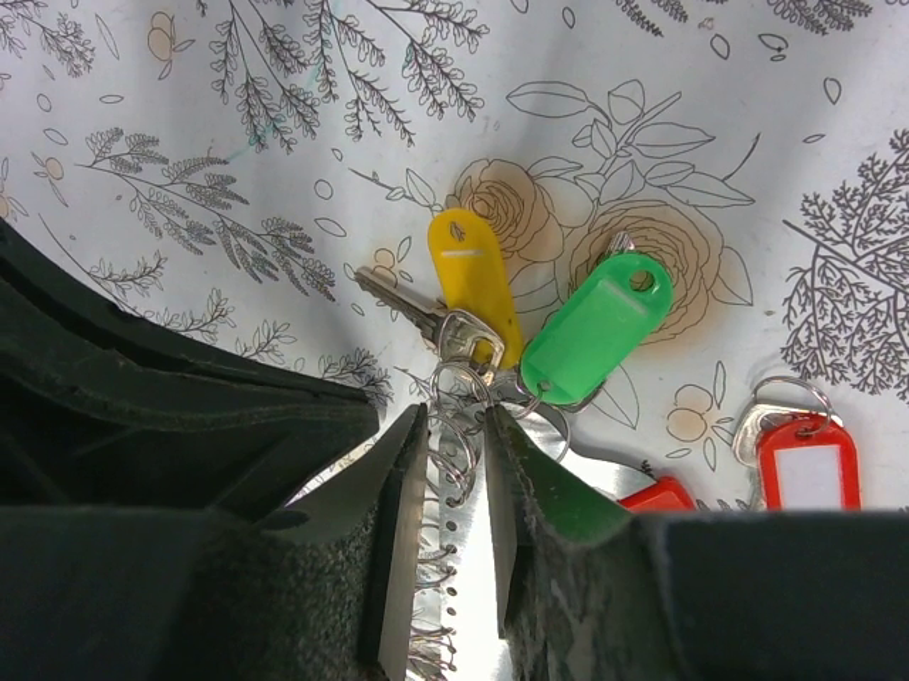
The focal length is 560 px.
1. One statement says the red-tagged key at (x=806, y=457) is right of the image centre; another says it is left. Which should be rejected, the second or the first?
The second
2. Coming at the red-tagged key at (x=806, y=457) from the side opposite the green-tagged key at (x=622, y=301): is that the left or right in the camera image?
Right
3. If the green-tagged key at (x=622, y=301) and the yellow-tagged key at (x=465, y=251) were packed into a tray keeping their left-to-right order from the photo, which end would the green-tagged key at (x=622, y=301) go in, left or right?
Right
